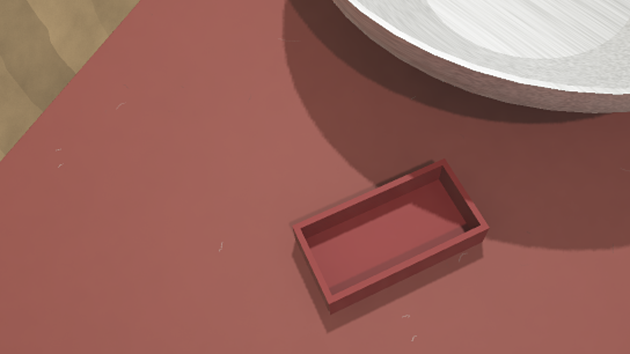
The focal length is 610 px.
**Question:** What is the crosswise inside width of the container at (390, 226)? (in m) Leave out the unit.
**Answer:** 0.031

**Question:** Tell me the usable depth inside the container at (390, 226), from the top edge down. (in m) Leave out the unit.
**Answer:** 0.014

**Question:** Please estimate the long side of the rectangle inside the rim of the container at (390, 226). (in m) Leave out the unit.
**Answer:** 0.067

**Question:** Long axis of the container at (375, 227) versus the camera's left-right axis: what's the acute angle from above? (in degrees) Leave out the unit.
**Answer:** 24

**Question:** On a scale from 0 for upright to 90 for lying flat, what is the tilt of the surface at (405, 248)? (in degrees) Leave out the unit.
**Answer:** 90

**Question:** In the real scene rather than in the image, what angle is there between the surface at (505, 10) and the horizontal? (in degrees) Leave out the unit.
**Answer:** 0

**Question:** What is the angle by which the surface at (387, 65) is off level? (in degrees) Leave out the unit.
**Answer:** 0

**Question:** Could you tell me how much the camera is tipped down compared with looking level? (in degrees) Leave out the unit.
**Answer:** 63

